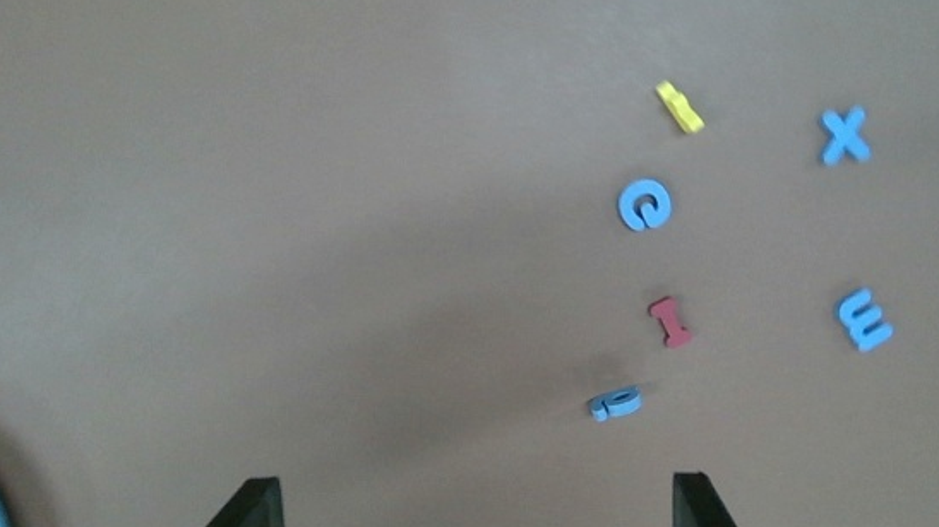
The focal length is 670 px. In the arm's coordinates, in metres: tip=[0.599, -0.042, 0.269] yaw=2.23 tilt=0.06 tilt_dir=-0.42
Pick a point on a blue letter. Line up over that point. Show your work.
Blue letter: pixel (616, 404)
Where the gripper would land: (524, 275)
Error right in the picture ≈ 0.058 m
Error up in the picture ≈ -0.083 m
Picture right, in the arm's axes = (cos(yaw), sin(yaw)) = (cos(2.23), sin(2.23)) = (-0.612, 0.790)
Picture up, in the arm's axes = (-sin(yaw), cos(yaw)) = (-0.790, -0.612)
Move = error right × picture right + error up × picture up = 0.058 × (-0.612, 0.790) + (-0.083) × (-0.790, -0.612) = (0.030, 0.097) m
New position = tip + move = (0.599, -0.042) + (0.030, 0.097) = (0.629, 0.055) m
Distance to move = √(0.030² + 0.097²) = 0.102 m
Lined up before the move (within 0.02 m)? 0.102 ≥ 0.02, so no
